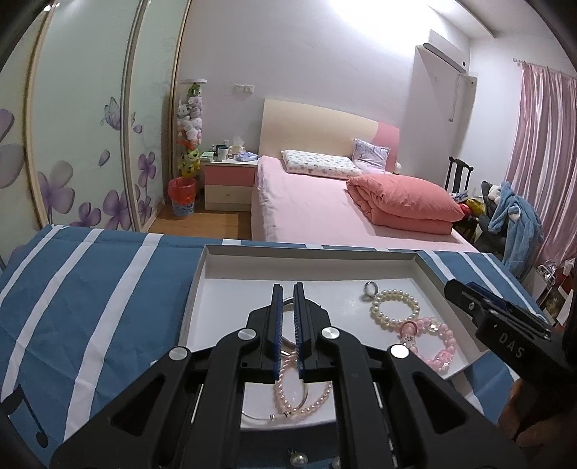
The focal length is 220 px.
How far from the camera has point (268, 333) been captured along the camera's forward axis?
0.076 metres

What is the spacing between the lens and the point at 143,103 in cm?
109.3

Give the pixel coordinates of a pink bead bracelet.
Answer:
(432, 342)

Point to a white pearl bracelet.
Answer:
(395, 310)

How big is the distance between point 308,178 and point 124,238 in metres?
1.485

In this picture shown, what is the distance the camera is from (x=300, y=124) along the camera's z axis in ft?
6.170

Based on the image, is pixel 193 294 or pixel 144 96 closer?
pixel 193 294

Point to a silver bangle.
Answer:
[260, 414]

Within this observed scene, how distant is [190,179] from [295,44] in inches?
63.30

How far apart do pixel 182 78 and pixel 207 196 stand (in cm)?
118.3

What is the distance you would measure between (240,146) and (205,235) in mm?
849

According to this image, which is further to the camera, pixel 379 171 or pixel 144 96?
pixel 379 171

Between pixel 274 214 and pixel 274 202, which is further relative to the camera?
pixel 274 202

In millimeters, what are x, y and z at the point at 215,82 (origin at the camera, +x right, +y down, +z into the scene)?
(-661, -1379, 1595)

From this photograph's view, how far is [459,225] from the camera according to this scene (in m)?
1.857

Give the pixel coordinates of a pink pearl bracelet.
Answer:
[303, 403]

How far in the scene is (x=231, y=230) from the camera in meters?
1.686

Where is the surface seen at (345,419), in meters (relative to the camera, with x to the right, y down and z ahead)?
(0.014, 0.044, 0.038)

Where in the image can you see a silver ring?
[370,288]

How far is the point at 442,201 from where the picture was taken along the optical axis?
3.629ft

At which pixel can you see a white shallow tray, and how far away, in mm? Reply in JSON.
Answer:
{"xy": [230, 277], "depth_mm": 261}

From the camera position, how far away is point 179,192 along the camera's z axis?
164.6 cm

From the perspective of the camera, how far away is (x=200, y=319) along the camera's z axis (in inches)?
7.95
